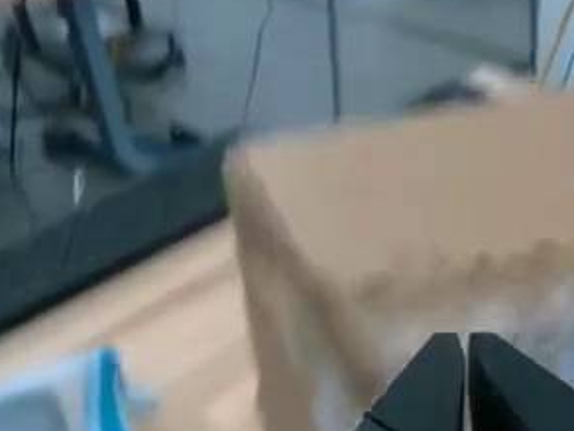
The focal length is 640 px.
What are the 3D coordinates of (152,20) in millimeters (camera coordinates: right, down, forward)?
(-616, -919, 3246)

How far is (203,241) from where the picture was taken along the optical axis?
646mm

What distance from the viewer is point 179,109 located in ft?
8.655

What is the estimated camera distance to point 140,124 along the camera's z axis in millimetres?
2525

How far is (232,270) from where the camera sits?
604mm

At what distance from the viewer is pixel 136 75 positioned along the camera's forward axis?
2.963 meters

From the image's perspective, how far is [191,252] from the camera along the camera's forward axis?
63.1 centimetres

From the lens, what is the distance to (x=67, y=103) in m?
2.628

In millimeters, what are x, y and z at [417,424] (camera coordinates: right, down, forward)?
(14, 23, 67)

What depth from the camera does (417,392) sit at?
0.076 metres

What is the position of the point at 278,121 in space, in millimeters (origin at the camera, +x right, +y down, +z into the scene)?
(-22, -354, 2477)

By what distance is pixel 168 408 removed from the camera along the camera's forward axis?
47.2 cm

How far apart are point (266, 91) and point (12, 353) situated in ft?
7.440
